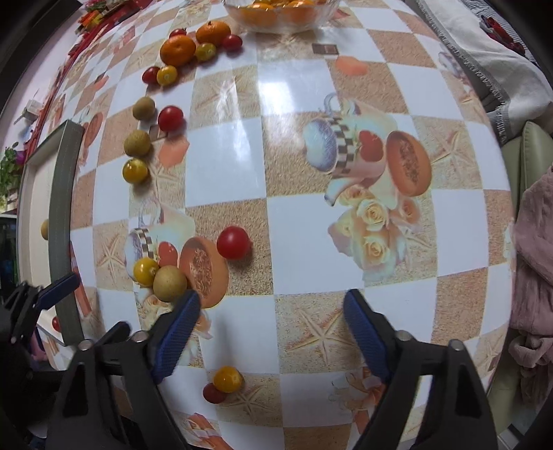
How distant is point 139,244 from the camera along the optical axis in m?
0.158

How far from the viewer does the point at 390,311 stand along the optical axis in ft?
0.426

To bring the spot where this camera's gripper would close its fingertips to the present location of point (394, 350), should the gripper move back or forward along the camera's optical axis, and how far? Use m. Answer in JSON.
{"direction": "back", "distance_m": 0.069}

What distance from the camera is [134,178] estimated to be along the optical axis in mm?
145

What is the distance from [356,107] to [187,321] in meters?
0.186

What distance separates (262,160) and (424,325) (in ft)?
0.585

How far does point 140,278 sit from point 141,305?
3.8 centimetres

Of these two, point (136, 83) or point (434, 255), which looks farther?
point (136, 83)

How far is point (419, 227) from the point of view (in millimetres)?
128

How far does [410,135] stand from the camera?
5.10 inches

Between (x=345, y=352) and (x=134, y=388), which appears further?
(x=345, y=352)

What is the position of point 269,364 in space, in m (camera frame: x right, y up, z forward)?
(-0.001, -0.097, 0.141)

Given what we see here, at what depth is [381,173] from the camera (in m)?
0.134

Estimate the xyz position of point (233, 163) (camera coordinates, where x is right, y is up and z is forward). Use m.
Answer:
(-0.028, 0.053, 0.149)

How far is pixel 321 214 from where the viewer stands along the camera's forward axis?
0.139 m

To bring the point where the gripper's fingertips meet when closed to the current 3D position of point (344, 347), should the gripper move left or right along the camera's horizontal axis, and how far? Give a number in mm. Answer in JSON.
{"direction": "right", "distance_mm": 52}

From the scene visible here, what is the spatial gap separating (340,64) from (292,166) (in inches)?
4.62

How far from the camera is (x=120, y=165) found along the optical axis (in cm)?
16.5

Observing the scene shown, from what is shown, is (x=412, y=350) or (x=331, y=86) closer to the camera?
(x=412, y=350)

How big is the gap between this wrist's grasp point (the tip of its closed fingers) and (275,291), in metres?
0.013

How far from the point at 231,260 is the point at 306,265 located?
5.2 centimetres

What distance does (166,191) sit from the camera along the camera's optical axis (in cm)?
15.6

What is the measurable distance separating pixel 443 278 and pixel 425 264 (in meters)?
0.023

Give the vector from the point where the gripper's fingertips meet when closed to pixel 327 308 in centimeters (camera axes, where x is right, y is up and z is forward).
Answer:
(3.7, -1.3, 0.8)

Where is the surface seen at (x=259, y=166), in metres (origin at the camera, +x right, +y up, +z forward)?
(-0.009, 0.049, 0.146)

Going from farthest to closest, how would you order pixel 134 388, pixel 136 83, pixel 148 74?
pixel 136 83 → pixel 148 74 → pixel 134 388

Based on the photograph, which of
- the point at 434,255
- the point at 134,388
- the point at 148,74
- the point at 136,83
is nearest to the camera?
the point at 134,388
